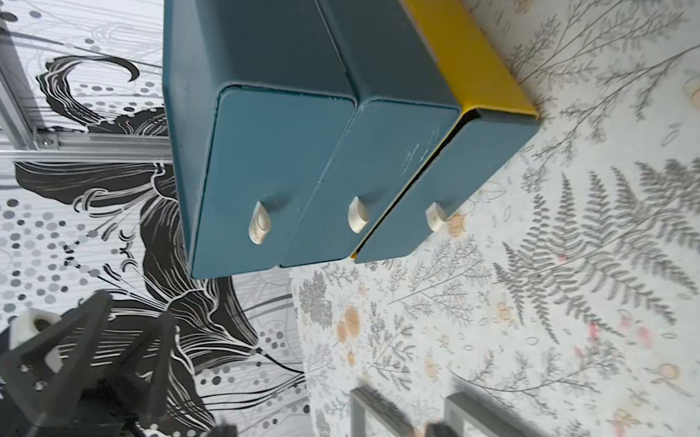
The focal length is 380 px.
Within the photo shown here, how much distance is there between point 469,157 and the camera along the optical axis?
10.97 inches

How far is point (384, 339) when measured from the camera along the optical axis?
46.8cm

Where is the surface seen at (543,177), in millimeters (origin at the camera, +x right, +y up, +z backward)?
(139, 27, -283)

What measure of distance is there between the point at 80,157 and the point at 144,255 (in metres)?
0.200

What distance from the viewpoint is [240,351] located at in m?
0.725

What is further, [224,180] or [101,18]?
[101,18]

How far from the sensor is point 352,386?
545 mm

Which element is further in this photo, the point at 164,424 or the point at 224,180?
the point at 164,424

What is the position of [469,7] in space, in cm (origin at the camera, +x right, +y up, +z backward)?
(9.9, 16.6, -33.1)

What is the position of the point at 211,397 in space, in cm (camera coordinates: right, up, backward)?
(-25.9, -31.0, -68.1)

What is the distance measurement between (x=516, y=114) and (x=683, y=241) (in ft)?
0.375

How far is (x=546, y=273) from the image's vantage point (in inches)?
11.15

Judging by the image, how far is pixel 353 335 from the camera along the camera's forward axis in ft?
1.746

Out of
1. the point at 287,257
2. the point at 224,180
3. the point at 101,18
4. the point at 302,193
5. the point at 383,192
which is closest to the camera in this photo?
the point at 224,180

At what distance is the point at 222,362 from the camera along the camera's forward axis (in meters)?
0.704

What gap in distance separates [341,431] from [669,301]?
49.0 centimetres

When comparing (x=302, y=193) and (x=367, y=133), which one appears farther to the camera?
(x=302, y=193)

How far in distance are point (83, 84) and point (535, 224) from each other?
624mm

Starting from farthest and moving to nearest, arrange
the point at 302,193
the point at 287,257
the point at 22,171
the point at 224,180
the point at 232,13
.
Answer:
1. the point at 22,171
2. the point at 287,257
3. the point at 302,193
4. the point at 224,180
5. the point at 232,13

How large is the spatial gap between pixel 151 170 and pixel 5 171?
0.740 ft

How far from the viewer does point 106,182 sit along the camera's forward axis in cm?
68.1

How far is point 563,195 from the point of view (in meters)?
0.271

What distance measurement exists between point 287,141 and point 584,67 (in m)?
0.197
